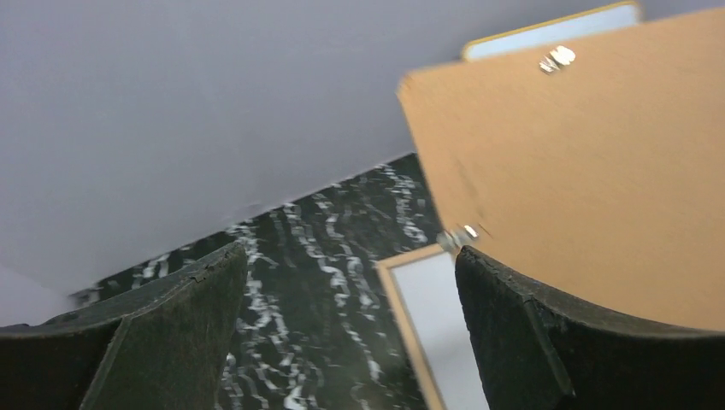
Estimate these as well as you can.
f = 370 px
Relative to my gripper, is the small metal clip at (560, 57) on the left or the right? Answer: Right, I think.
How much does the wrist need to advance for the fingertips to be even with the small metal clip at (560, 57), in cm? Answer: 13.0cm in the pointing direction.
